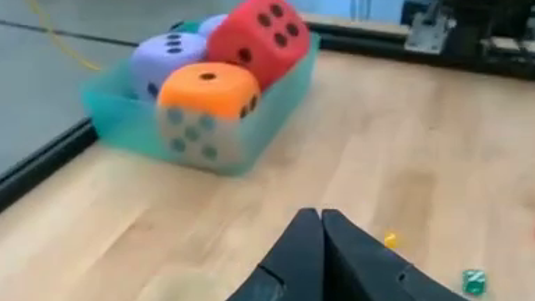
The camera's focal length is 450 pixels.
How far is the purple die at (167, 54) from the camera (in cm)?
51.3
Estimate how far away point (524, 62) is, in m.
0.619
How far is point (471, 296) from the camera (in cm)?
31.8
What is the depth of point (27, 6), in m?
3.501
